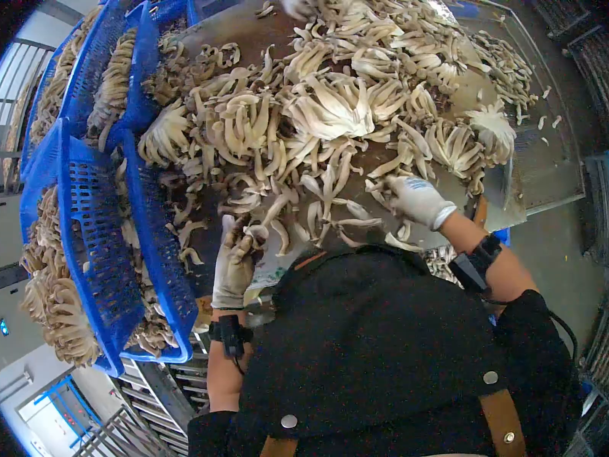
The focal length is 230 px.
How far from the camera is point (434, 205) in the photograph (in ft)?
1.104

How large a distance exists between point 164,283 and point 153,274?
0.036m

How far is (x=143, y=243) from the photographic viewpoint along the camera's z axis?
436mm

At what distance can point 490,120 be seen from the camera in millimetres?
340

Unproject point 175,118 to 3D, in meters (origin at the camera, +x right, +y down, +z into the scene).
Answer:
(-0.307, -0.263, 0.450)

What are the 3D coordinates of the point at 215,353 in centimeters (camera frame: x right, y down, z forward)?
(-16.0, 22.1, 35.2)

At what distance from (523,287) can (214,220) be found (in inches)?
26.19

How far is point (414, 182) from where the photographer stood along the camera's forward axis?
0.372 metres

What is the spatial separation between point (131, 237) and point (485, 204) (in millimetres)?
828

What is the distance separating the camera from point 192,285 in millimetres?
590

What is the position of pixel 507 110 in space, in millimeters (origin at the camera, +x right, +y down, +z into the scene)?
(682, -411, 489)

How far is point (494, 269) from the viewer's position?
260mm

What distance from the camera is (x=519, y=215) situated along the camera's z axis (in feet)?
1.459

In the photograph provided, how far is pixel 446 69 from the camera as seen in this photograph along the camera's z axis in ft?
1.314

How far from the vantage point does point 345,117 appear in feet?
1.229

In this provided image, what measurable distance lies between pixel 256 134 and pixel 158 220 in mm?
320
